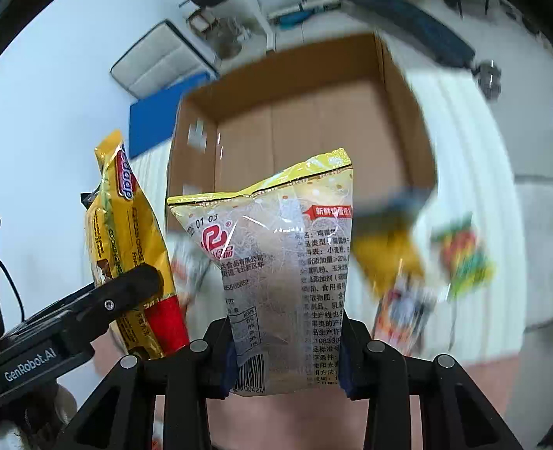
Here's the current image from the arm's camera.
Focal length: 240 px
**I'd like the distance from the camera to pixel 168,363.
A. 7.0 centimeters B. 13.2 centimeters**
A

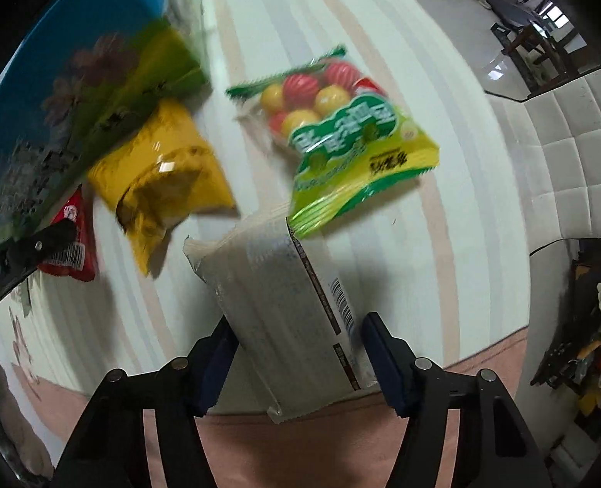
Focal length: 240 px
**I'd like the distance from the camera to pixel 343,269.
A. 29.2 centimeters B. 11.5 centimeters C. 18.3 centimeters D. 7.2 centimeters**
B

